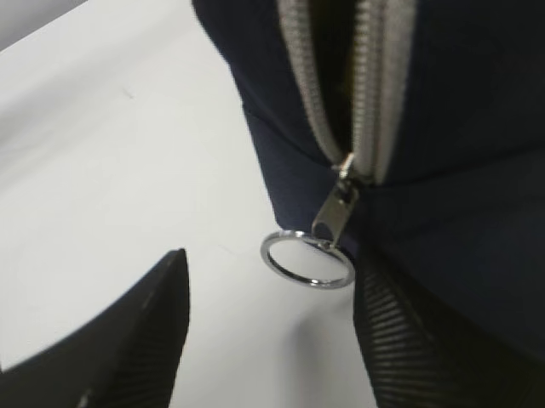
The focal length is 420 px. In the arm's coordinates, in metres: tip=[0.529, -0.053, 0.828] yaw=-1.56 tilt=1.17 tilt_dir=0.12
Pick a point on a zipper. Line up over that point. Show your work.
Zipper: pixel (383, 21)
Going straight down, the gripper lands at: (314, 360)
Error right in the image ≈ 0.037 m
Error up in the image ≈ 0.001 m
Image right, in the arm's axes = (cos(yaw), sin(yaw)) = (cos(-1.56), sin(-1.56)) = (0.011, -1.000)
Image up, in the arm's axes = (-sin(yaw), cos(yaw)) = (1.000, 0.011)
Move = error right × image right + error up × image up = 0.037 × (0.011, -1.000) + 0.001 × (1.000, 0.011) = (0.001, -0.037) m
New position = tip + move = (0.529, -0.053) + (0.001, -0.037) = (0.530, -0.090) m
Distance to move = √(0.001² + (-0.037)²) = 0.037 m
Lined up to begin with (within 0.02 m)? 0.037 ≥ 0.02, so no
